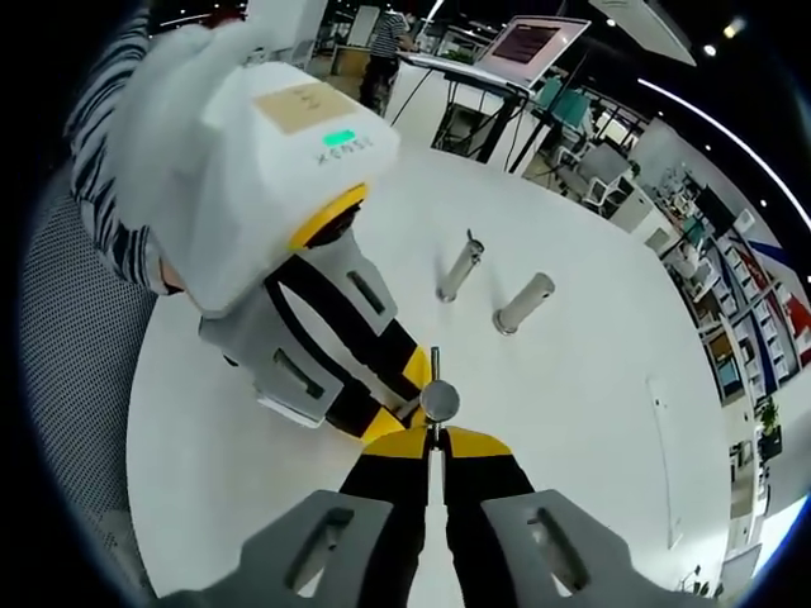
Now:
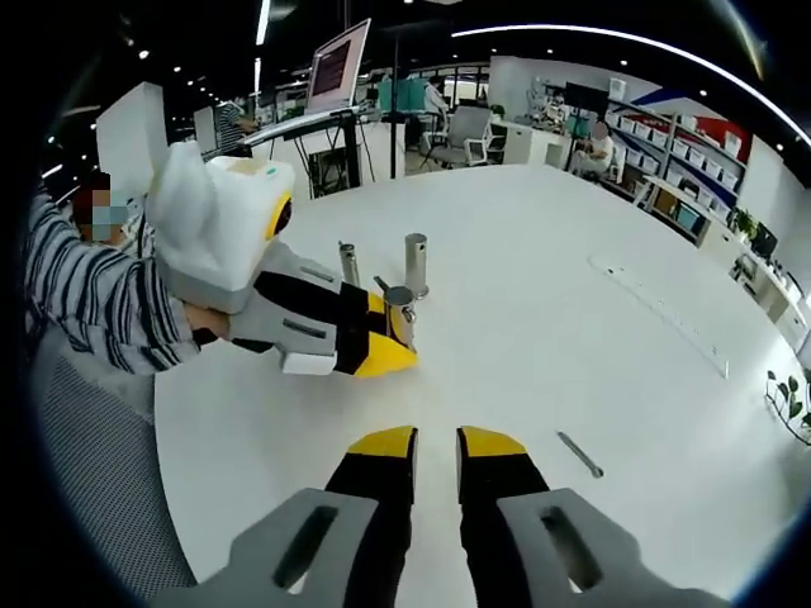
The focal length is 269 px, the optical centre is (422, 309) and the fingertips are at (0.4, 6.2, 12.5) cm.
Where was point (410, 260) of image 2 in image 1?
[523, 297]
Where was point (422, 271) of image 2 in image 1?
[526, 312]
